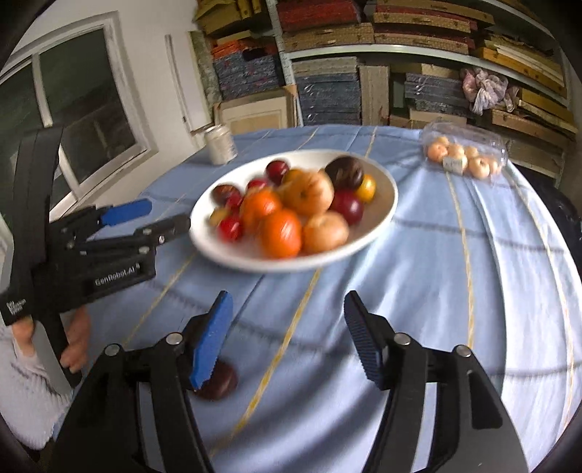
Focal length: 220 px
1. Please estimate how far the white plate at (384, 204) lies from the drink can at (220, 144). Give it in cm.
~39.1 centimeters.
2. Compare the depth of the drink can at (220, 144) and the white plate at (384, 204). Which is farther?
The drink can.
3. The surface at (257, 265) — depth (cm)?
~18.1 centimeters.
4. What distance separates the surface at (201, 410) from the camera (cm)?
~12.7 centimeters.
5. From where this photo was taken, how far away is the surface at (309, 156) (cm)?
~35.1 centimeters.
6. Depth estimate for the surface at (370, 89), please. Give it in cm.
~100.5 centimeters.
